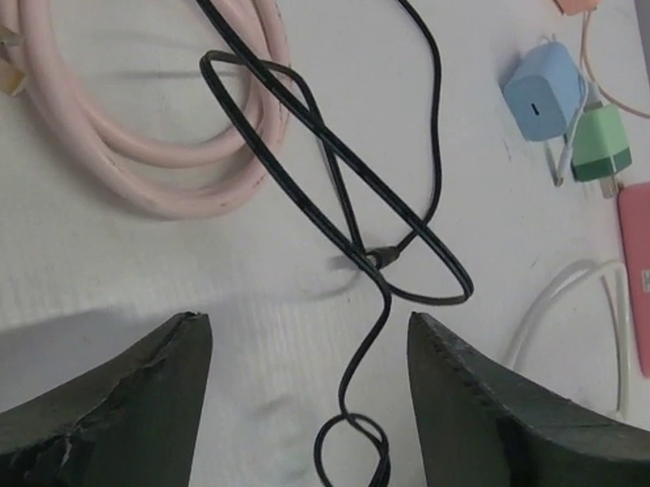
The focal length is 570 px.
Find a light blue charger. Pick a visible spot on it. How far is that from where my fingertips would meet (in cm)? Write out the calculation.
Where the fingertips would meet: pixel (306, 327), depth ≈ 14.9 cm
Light blue charger: pixel (545, 87), depth ≈ 30.3 cm
Forward = object depth - fingertip depth = 30.3 - 14.9 = 15.4 cm
Right of the fingertips ≈ 12.6 cm
Down from the fingertips ≈ -10.9 cm
Straight-line distance = √(forward² + right² + down²) = √(15.4² + 12.6² + (-10.9)²) = 22.7 cm
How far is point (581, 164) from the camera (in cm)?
36.1
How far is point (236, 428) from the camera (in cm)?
17.5
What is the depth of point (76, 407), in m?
0.083
